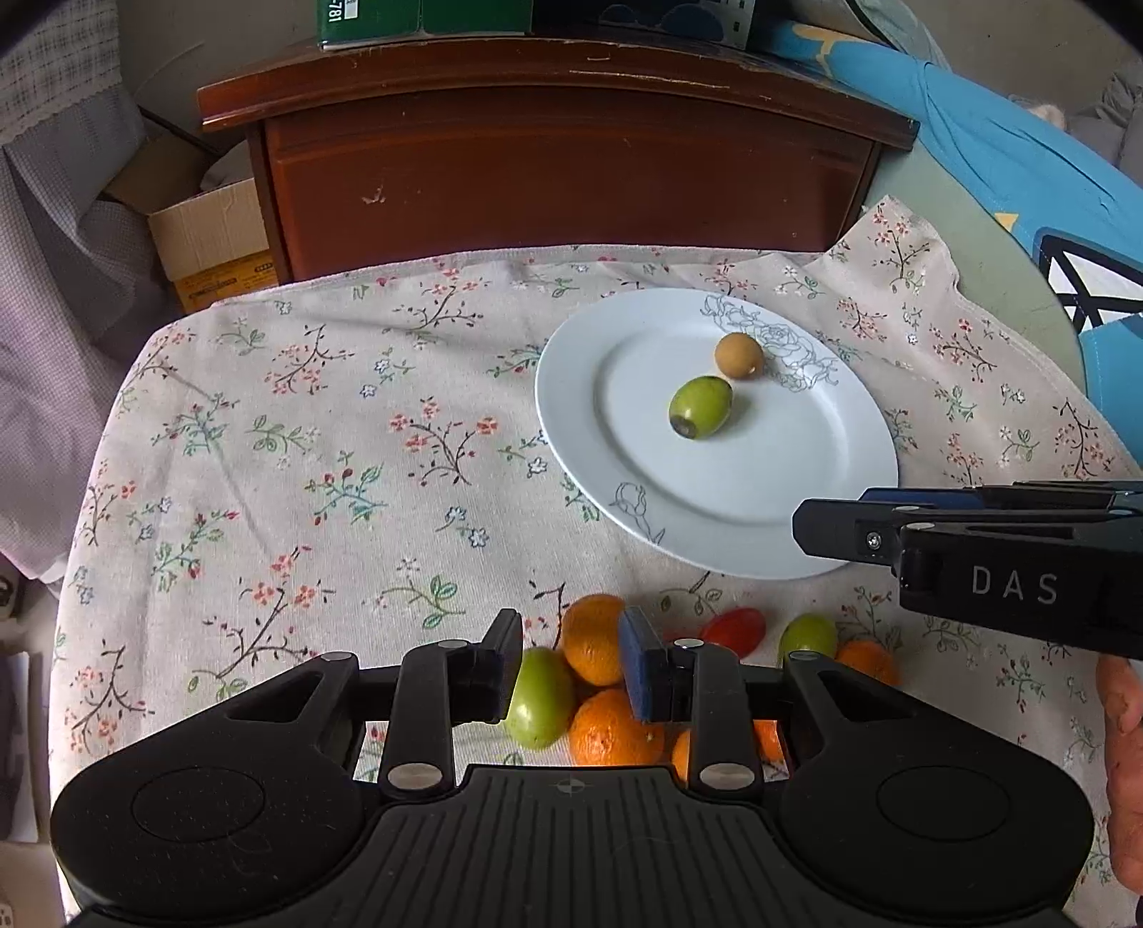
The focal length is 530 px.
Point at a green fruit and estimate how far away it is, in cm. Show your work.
Location: (700, 407)
Edges: (669, 407), (730, 407)
Apparent size = 730 - 669 = 61 px
Real size ≈ 3.1 cm
Depth = focal length × real size / apparent size = 530 × 3.1 / 61 = 26.9 cm
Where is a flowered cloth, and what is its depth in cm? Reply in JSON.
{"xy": [327, 465], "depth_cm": 24.1}
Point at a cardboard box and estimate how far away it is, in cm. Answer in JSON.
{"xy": [212, 243], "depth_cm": 34.3}
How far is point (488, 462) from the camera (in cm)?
24.9
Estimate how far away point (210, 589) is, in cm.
19.6
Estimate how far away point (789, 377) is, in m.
0.304
